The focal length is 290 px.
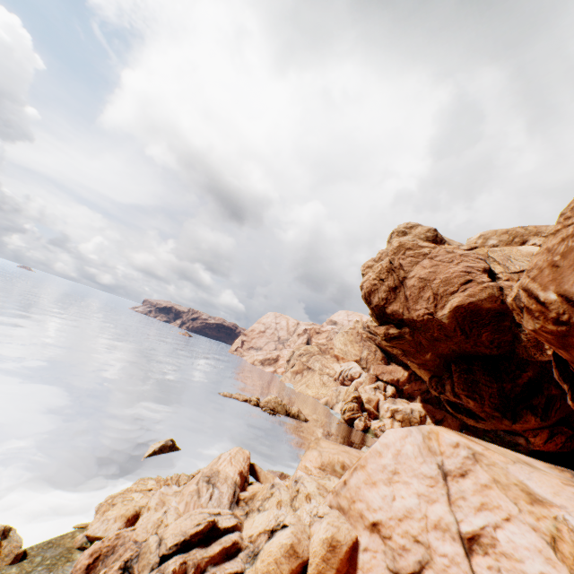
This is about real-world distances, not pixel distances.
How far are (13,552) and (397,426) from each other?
6479 centimetres

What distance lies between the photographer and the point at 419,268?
39.1 meters

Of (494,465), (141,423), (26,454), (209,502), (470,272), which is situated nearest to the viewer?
(494,465)

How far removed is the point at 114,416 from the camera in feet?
94.4

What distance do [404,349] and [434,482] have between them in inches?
1353

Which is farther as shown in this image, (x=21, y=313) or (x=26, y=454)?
(x=21, y=313)

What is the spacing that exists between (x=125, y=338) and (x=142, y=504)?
241 feet

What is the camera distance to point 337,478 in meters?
13.1

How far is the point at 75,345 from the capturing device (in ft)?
169

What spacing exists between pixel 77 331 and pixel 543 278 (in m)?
80.0

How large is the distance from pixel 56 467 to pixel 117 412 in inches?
468

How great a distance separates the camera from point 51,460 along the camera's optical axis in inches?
754

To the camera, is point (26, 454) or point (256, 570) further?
point (26, 454)

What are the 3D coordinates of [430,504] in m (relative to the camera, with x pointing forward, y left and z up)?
(9.41, -4.69, -7.13)

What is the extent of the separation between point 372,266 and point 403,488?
41314 mm

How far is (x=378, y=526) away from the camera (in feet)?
31.9

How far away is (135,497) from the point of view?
14.6 metres

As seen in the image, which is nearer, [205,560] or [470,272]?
[205,560]

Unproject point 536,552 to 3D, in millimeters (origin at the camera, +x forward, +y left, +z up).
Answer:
(7879, -6857, -7276)

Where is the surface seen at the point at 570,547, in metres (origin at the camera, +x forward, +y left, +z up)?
(7.38, -7.29, -6.70)

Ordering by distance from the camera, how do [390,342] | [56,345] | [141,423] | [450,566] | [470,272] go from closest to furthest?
1. [450,566]
2. [141,423]
3. [470,272]
4. [390,342]
5. [56,345]

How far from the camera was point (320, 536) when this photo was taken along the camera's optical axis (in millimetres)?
9719

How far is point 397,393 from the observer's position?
74.0m
